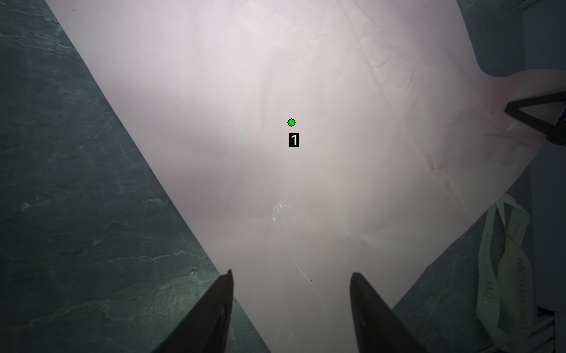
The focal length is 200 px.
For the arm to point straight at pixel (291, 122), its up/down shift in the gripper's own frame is 0.040 metres up.
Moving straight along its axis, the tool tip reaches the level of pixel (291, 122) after 0.142 metres.
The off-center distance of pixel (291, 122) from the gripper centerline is 0.008 metres to the right.
